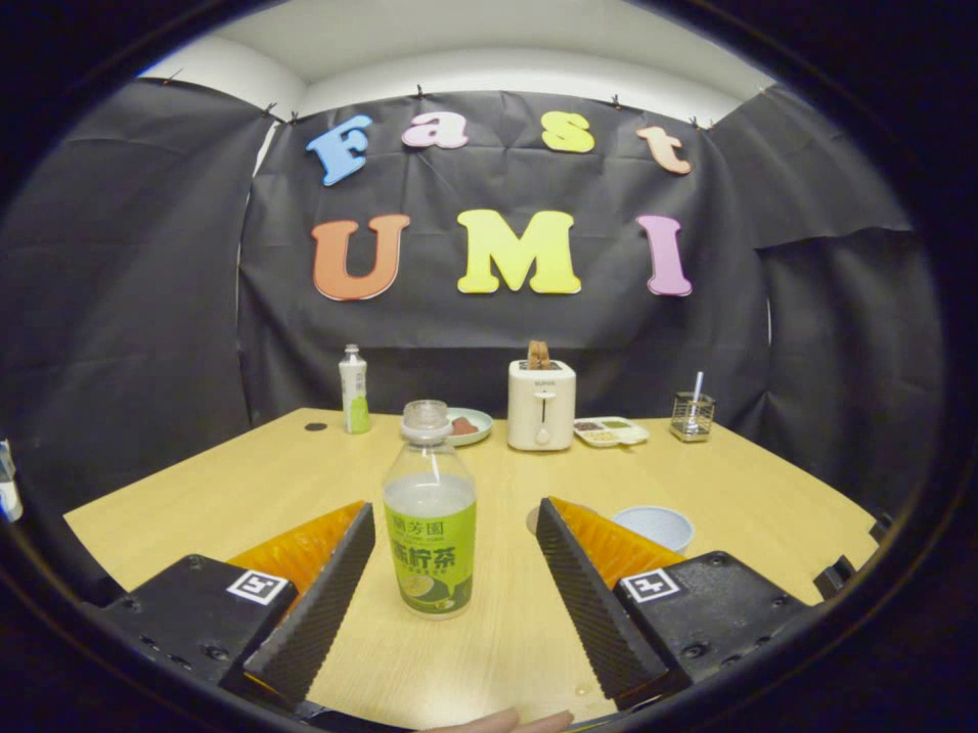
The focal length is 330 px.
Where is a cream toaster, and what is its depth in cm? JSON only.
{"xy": [541, 404], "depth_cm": 56.4}
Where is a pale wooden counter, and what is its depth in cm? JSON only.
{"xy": [256, 480], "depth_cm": 42.2}
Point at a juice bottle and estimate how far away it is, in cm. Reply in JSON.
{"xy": [430, 511], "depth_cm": 17.1}
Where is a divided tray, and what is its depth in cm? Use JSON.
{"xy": [610, 431], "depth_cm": 61.9}
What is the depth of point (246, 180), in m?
0.77
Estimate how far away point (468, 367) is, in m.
0.87
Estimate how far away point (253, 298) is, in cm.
88.1
